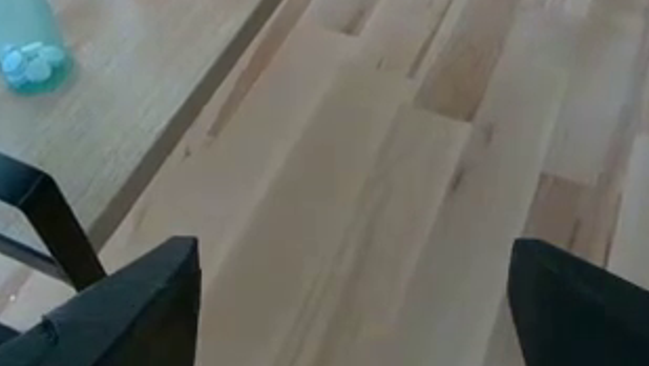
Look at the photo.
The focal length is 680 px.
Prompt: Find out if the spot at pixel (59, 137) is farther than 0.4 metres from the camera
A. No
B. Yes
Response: A

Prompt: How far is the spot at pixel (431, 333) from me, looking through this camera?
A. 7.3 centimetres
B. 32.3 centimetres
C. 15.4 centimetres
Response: B

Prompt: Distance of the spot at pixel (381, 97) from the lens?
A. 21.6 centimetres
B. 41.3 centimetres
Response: B

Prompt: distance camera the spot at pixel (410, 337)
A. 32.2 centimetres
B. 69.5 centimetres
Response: A

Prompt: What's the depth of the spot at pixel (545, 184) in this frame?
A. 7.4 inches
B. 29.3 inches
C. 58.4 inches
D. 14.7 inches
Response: D

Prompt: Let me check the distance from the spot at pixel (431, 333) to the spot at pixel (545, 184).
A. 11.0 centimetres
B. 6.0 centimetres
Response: A

